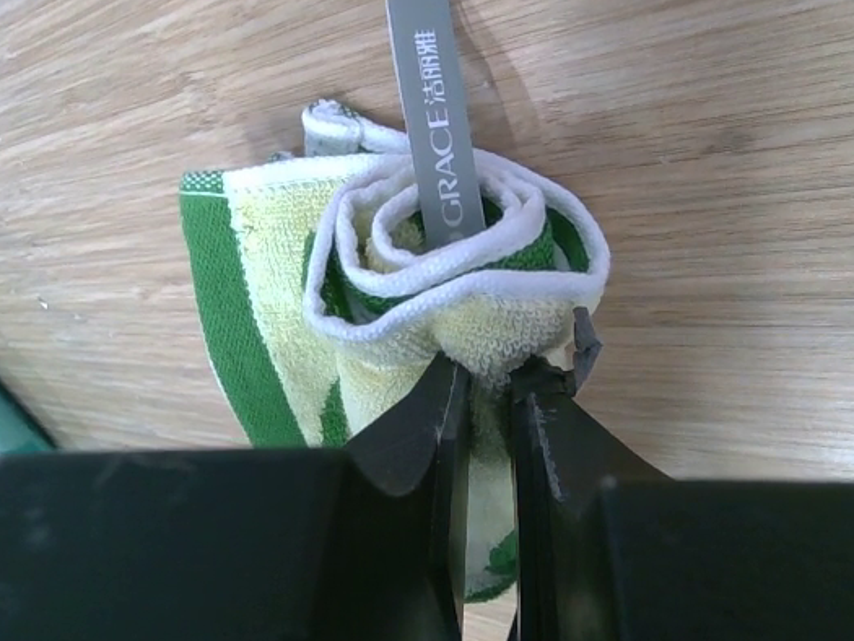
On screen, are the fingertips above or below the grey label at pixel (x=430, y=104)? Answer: below
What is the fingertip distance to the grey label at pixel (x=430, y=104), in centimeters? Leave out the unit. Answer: 5.9
